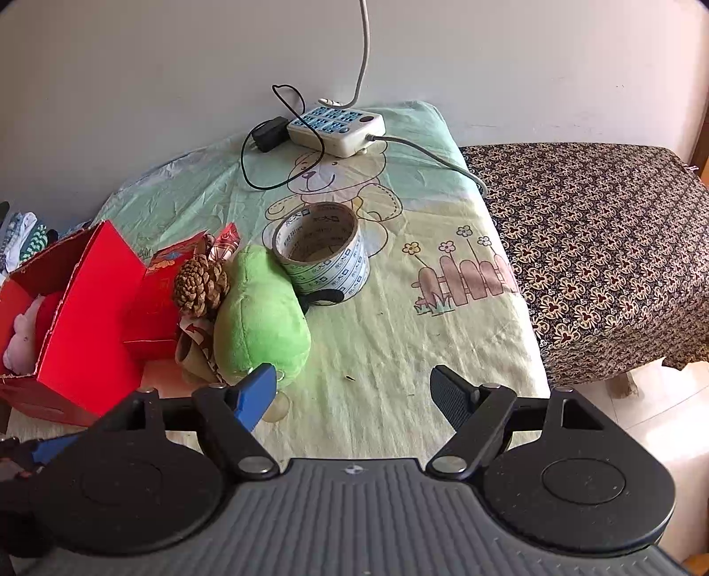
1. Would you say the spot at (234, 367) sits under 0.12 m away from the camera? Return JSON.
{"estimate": false}
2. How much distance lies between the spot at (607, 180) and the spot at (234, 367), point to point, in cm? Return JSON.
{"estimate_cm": 73.3}
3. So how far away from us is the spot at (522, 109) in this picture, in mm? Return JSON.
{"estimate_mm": 560}
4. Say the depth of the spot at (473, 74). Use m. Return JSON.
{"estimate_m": 0.511}
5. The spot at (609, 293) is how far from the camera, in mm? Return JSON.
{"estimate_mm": 380}
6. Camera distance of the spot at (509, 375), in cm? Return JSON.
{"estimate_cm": 23.2}
